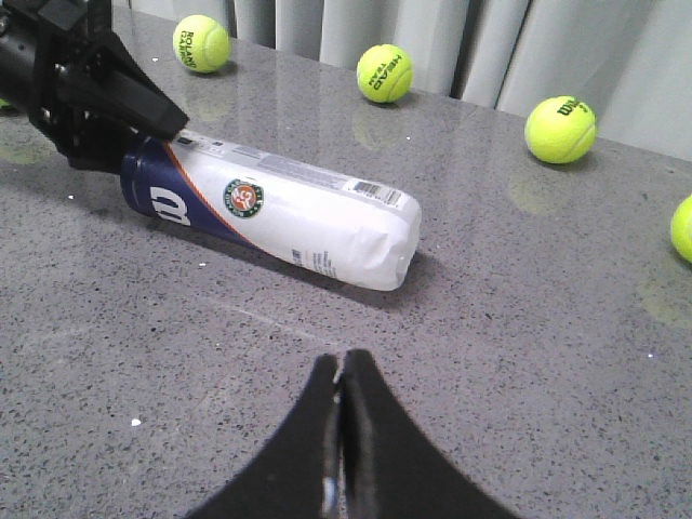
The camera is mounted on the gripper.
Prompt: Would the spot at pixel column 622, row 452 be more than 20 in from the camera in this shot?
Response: No

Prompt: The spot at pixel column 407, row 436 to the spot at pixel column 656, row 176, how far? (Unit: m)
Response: 0.583 m

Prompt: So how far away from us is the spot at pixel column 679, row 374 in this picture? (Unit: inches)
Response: 13.7 in

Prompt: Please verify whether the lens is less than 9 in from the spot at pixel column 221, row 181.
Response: No

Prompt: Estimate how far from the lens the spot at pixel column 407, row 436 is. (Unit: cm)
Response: 8.0 cm

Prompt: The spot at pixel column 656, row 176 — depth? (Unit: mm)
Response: 558 mm

